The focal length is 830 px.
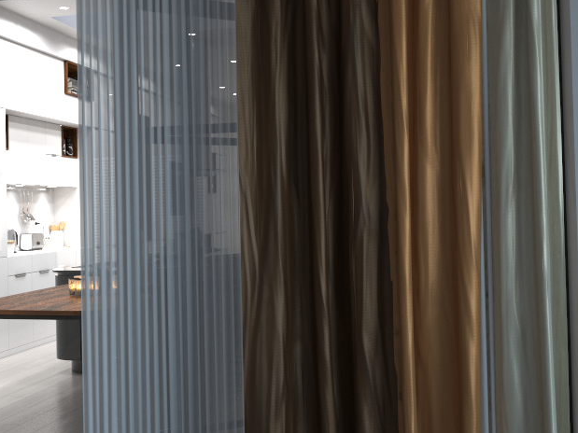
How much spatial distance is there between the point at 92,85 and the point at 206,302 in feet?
2.39

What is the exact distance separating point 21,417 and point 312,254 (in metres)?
3.92

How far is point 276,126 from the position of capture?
218 centimetres

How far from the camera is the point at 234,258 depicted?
2.33 metres

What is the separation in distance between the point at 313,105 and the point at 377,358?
26.8 inches

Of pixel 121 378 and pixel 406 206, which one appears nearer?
pixel 406 206

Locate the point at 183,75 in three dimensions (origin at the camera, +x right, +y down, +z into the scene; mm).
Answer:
(-303, -407, 2352)

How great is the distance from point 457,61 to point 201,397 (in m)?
1.15

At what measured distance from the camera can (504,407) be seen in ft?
7.09

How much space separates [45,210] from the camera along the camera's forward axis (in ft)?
31.7

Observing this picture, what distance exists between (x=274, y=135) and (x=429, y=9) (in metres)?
0.52

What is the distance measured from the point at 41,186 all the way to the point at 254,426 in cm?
770

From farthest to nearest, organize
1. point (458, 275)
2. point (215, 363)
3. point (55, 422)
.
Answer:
point (55, 422) > point (215, 363) > point (458, 275)

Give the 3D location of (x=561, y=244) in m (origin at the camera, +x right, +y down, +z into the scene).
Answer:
(0.68, 0.07, 2.15)

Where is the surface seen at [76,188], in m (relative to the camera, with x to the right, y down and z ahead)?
(-2.56, -0.33, 9.81)

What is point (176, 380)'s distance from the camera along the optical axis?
2383mm

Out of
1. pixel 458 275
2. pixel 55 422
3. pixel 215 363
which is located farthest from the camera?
pixel 55 422

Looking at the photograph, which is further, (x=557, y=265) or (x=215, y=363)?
(x=215, y=363)

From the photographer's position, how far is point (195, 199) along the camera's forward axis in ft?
7.69

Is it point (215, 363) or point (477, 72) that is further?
point (215, 363)

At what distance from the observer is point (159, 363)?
2.40 metres

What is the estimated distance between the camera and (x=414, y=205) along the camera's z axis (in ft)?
7.20

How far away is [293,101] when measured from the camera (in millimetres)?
2222
